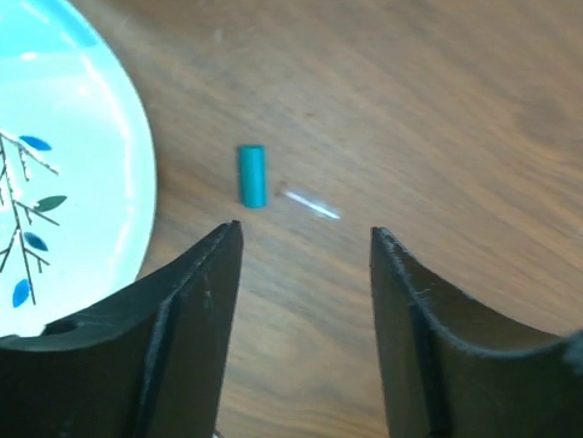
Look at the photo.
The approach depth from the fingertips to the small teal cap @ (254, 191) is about 2.5 in.
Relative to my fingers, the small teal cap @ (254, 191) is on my left.
